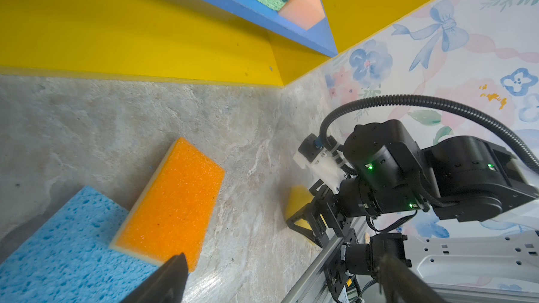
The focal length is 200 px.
Would pulling the blue sponge at pixel (64, 279) to the left bring it closer to the centre of the photo? Format: JSON
Answer: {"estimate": "no"}
After the wrist spins the camera 180 degrees about its viewing axis, where does the blue sponge at pixel (64, 279) appear, left or right? Format: JSON
Answer: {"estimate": "right"}
